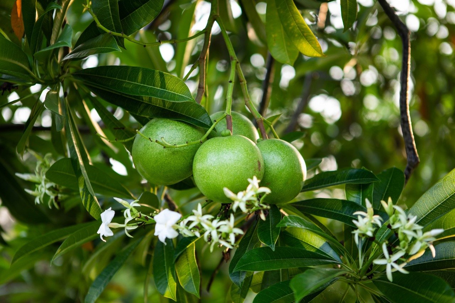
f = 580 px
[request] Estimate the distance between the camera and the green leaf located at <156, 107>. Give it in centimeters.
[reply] 64.4 cm
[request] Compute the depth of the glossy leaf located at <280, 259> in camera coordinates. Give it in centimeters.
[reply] 59.5 cm
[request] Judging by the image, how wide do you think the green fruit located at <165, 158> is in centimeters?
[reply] 7.2 cm
